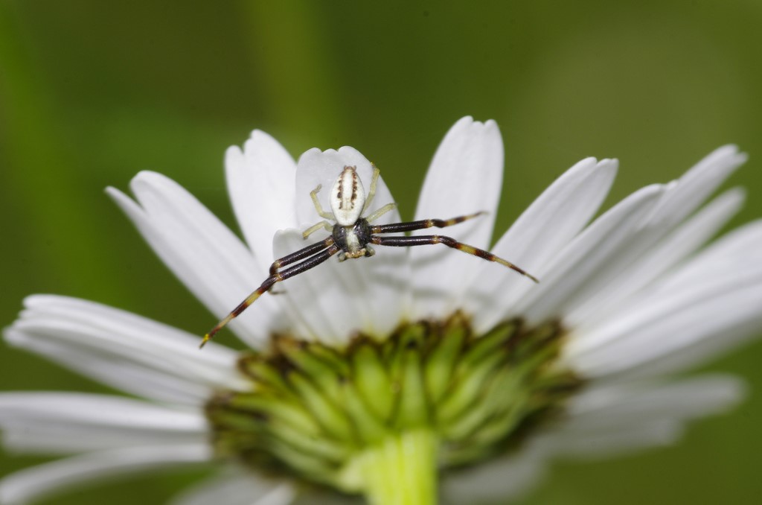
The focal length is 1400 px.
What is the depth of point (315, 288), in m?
0.063
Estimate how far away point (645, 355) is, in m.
0.065
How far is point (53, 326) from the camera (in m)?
0.060
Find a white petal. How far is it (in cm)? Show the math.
Position in the image: (123, 341)
Opposite edges: (22, 313), (244, 382)
Span in pixels = sqrt((244 - 22)**2 + (382 - 313)**2) = 232 px
Real span ~ 1.0 cm
Depth = focal length * real span / span in pixels = 1400 * 1.0 / 232 = 6.0 cm
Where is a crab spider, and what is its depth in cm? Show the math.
Position in the image: (354, 237)
Opposite edges: (203, 337), (480, 214)
Span in pixels = sqrt((480 - 203)**2 + (337 - 214)**2) = 303 px
Real span ~ 1.3 cm
Depth = focal length * real span / span in pixels = 1400 * 1.3 / 303 = 6.0 cm
